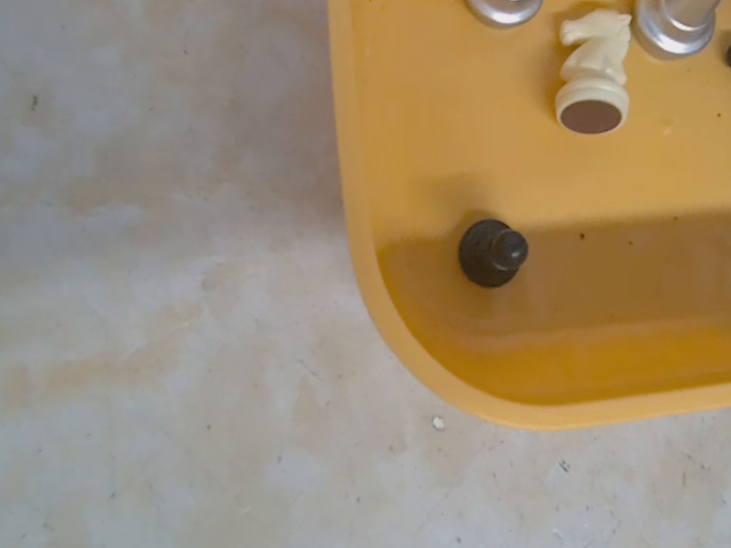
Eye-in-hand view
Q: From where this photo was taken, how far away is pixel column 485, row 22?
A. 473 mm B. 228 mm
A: B
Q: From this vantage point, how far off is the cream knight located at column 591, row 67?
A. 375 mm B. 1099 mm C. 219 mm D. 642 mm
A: C
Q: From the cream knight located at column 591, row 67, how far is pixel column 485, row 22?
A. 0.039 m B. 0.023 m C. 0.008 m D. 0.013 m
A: A
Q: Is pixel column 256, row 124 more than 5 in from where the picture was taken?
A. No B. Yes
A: B
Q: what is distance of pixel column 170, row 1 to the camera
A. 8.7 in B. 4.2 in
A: A
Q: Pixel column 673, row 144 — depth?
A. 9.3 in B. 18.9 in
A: A
